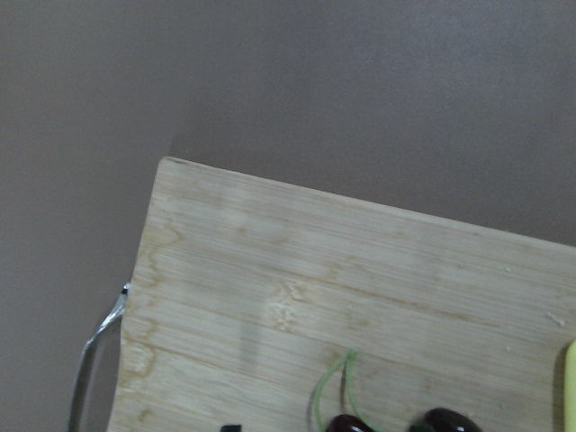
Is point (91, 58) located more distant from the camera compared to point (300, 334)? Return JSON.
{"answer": true}
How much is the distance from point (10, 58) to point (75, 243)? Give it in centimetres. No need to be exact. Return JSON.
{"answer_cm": 11}
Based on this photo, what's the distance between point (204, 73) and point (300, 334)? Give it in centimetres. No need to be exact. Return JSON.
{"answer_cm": 13}
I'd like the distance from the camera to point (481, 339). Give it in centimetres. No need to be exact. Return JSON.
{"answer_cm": 17}
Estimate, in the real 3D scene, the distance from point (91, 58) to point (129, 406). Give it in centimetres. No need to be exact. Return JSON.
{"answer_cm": 17}
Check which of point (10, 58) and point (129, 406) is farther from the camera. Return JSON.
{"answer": "point (10, 58)"}
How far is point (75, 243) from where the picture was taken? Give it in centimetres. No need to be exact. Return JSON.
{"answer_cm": 21}
